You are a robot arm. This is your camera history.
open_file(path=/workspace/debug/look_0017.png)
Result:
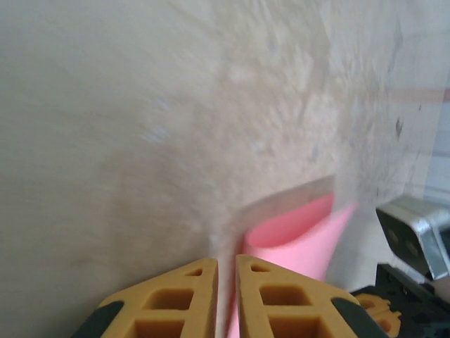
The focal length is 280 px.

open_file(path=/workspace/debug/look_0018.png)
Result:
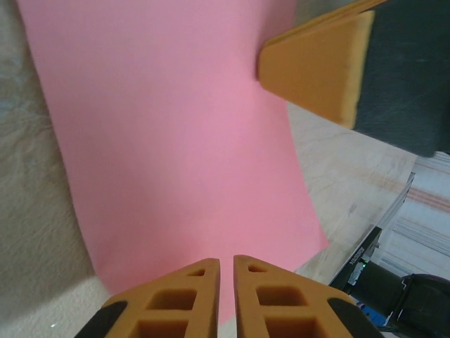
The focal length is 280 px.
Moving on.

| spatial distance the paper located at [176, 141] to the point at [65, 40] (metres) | 0.04 |
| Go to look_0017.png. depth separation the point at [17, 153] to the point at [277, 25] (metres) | 0.05 |
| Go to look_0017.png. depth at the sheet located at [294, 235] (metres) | 0.14 |
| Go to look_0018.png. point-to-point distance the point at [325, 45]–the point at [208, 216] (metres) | 0.08 |
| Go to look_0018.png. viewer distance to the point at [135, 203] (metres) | 0.09 |
